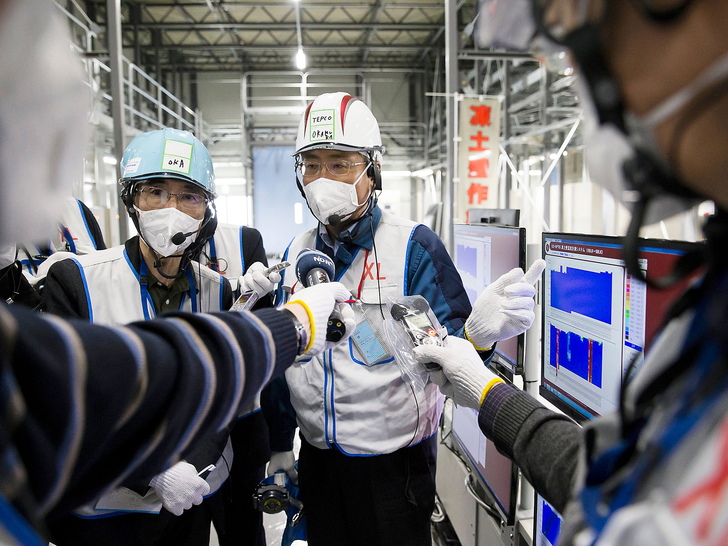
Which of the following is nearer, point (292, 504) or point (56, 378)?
point (56, 378)

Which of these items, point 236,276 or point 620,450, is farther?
point 236,276

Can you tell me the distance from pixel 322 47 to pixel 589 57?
9.89 m

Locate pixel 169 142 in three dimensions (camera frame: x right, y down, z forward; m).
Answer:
(-0.73, -0.49, 1.64)

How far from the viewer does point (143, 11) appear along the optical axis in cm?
950

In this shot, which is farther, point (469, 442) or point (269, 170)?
point (269, 170)

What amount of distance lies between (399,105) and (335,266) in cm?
1208

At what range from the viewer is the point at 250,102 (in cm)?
1248

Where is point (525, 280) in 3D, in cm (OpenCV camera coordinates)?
(50, 2, 137)

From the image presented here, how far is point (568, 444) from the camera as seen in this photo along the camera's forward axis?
76cm

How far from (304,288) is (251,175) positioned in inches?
319

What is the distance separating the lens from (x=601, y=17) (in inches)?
17.2

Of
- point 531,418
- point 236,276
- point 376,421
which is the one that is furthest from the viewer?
point 236,276

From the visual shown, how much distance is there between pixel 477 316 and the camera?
1417 millimetres

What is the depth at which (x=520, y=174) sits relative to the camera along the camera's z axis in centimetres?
937

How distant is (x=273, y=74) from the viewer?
34.3ft

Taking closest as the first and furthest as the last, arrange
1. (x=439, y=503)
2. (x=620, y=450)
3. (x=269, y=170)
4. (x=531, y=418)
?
(x=620, y=450) < (x=531, y=418) < (x=439, y=503) < (x=269, y=170)

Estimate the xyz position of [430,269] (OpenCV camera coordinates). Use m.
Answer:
(0.23, -0.01, 1.54)

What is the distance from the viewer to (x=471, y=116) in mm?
4125

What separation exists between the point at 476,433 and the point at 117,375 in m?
1.86

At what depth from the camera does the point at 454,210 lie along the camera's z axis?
410 centimetres

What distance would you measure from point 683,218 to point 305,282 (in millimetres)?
2850

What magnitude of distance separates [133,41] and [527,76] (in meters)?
8.90
